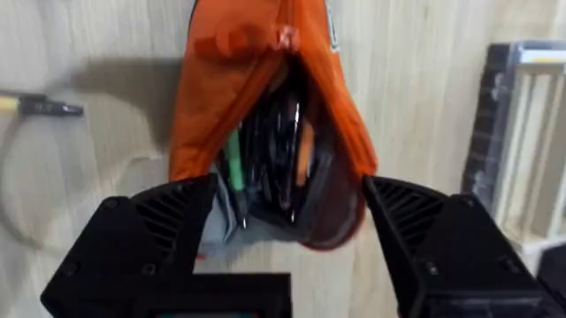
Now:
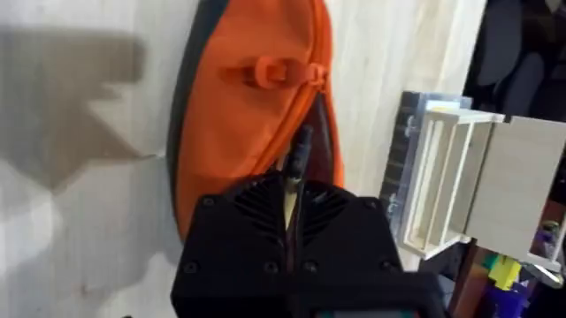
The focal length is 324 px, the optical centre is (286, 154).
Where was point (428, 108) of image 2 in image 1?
[523, 60]
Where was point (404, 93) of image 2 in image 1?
[492, 45]
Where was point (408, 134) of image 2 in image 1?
[496, 97]
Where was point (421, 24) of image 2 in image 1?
out of view
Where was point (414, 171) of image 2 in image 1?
[505, 142]
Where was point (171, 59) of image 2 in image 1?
[189, 30]
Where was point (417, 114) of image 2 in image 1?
[508, 70]
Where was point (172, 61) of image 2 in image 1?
[190, 32]
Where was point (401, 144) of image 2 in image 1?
[489, 109]
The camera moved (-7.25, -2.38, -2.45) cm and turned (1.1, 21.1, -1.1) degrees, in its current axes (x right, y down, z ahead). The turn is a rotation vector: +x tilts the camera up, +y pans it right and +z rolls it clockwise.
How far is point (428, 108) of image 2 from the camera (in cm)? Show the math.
Match in image 1: (523, 60)
Lens distortion: small
Without the rotation = (523, 60) rotated by (-1.1, -21.1, 1.1) degrees = (374, 84)
Disparity in x = 374 - 428 = -54 px
Pixels from centre = 374 - 286 = 88 px
Depth = (focal length * move right - pixels from centre * move ahead) / disparity = (324 * (-7.25) - 88 * (-2.45)) / (-54) = (-2349 - (-215.6)) / (-54) = -2133.4 / (-54) = 39.5 cm
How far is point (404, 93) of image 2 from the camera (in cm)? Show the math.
Match in image 1: (492, 45)
Lens distortion: small
Without the rotation = (492, 45) rotated by (-1.1, -21.1, 1.1) degrees = (352, 69)
Disparity in x = 352 - 404 = -52 px
Pixels from centre = 352 - 286 = 66 px
Depth = (focal length * move right - pixels from centre * move ahead) / disparity = (324 * (-7.25) - 66 * (-2.45)) / (-52) = (-2349 - (-161.7)) / (-52) = -2187.3 / (-52) = 42.1 cm
